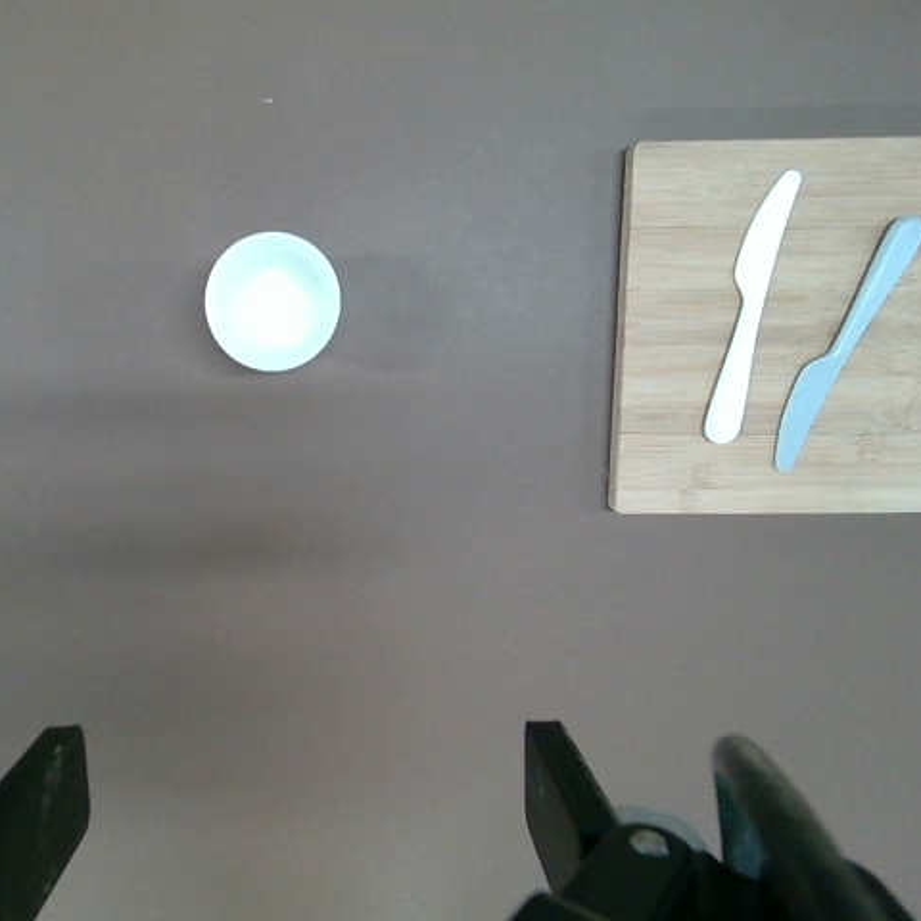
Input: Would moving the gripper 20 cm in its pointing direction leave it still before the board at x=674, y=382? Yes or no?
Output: yes
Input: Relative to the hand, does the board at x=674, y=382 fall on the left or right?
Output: right
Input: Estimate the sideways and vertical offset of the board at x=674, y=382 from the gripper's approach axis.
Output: 22.4 cm right; 7.5 cm up
